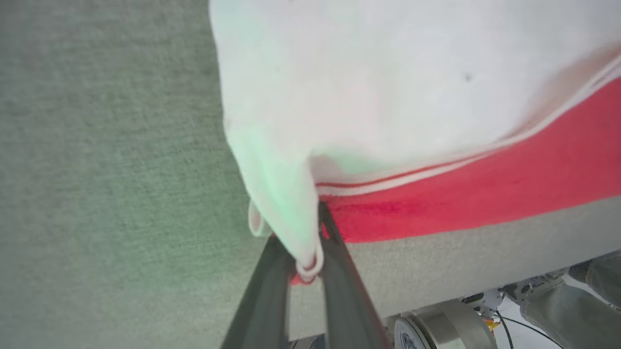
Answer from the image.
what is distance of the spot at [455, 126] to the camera 9 centimetres
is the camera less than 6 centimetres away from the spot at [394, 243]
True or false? false
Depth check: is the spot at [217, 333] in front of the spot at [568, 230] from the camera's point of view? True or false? true
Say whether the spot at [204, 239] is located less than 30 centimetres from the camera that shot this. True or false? true
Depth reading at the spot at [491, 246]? 16 centimetres
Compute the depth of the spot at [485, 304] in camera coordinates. 51 centimetres
